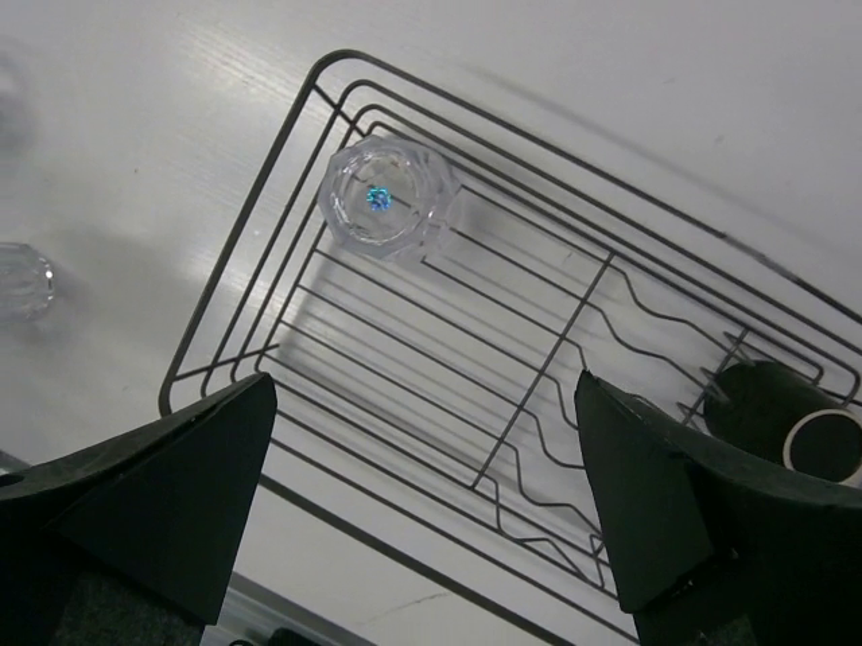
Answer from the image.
Hey, can you tell whether the dark mug at (773, 416) is left or right of the gripper in this picture?
a. left
b. right
b
Horizontally in the photo, is the path from the dark mug at (773, 416) to the dish rack at (426, 376) to the right or to the left?
a. left
b. right
a
